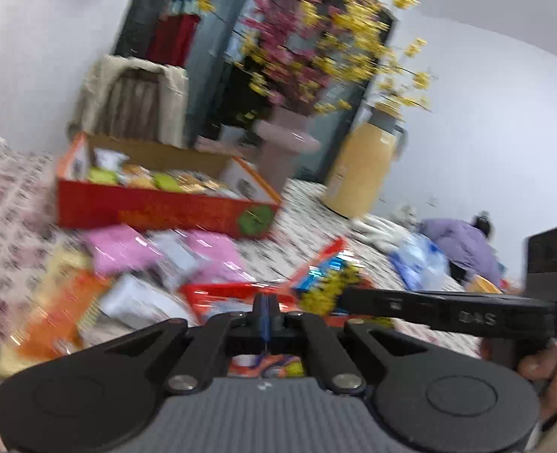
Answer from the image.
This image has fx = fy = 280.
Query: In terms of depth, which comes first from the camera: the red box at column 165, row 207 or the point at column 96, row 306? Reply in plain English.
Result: The point at column 96, row 306, by the look of it.
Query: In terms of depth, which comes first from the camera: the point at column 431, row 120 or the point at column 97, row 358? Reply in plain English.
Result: The point at column 97, row 358, by the look of it.
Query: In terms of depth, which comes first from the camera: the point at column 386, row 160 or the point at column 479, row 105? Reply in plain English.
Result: The point at column 386, row 160, by the look of it.
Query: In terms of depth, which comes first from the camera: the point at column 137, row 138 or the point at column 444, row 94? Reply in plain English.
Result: The point at column 137, row 138, by the look of it.
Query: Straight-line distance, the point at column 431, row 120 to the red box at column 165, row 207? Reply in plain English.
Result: It's about 108.8 inches.
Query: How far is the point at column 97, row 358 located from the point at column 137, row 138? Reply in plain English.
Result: Around 52.5 inches, point to point.
